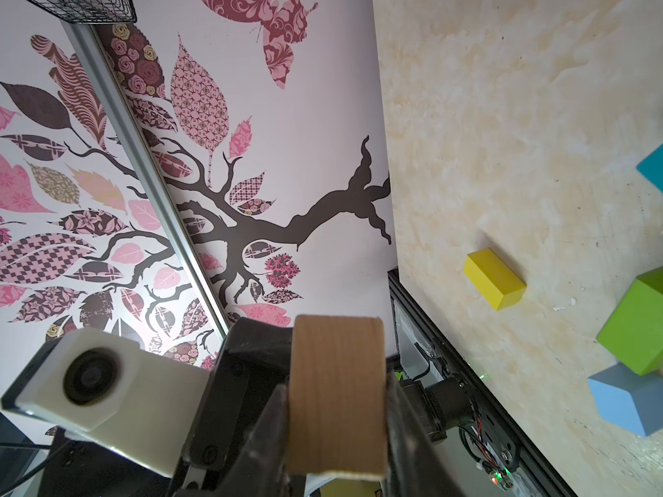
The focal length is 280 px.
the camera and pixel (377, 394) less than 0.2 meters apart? yep
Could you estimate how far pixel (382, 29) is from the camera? ~0.43 meters
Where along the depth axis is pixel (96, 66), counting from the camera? ~0.43 meters
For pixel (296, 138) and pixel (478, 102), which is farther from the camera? pixel (296, 138)
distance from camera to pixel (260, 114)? ~0.53 meters
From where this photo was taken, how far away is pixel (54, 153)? ~0.48 meters
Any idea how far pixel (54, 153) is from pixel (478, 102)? ~0.66 meters
